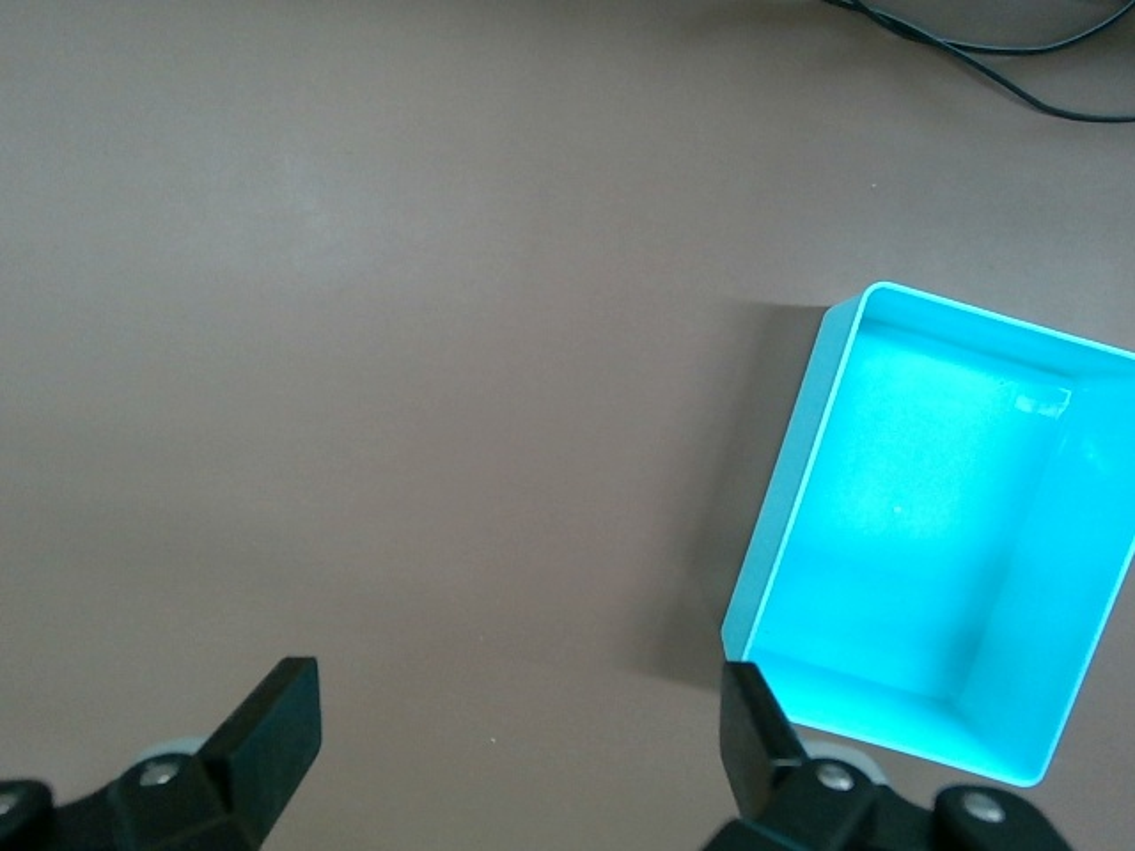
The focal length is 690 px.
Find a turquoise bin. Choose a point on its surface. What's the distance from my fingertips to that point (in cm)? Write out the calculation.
Where the fingertips would meet: at (526, 678), depth ≈ 16.4 cm
Turquoise bin: at (940, 554), depth ≈ 58.2 cm
Ahead = object depth − fingertip depth = 58.2 − 16.4 = 41.8 cm
Right of the fingertips ≈ 32.6 cm
Down from the fingertips ≈ 4.8 cm
Total distance = √(ahead² + right² + down²) = √(41.8² + 32.6² + 4.8²) = 53.2 cm
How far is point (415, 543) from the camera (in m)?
0.59
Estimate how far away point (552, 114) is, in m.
0.56
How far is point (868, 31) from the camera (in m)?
0.54
